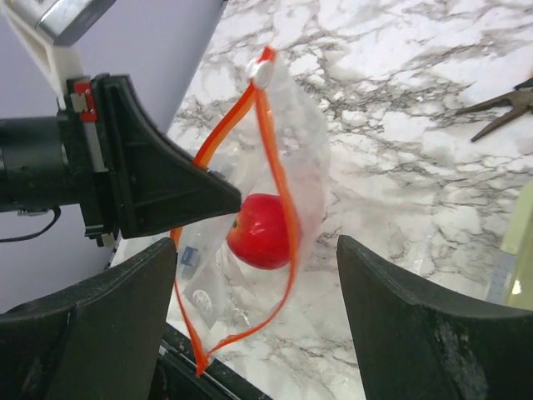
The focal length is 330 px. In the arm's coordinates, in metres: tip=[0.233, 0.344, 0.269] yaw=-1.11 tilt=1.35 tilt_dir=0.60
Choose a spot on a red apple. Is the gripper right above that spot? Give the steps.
Red apple: at (258, 237)
Spot straight below the gripper: (390, 306)
Error right in the image ≈ -0.090 m
Error up in the image ≈ 0.061 m
Image right, in the arm's axes = (cos(yaw), sin(yaw)) = (cos(-1.11), sin(-1.11)) = (0.445, -0.896)
Image up, in the arm's axes = (-sin(yaw), cos(yaw)) = (0.896, 0.445)
Move = error right · image right + error up · image up = -0.090 · (0.445, -0.896) + 0.061 · (0.896, 0.445) = (0.015, 0.108) m
Target = tip + move = (0.233, 0.344) + (0.015, 0.108) = (0.248, 0.452) m
Distance to move = √(0.015² + 0.108²) = 0.109 m
Lined up (within 0.02 m)? 0.109 ≥ 0.02, so no
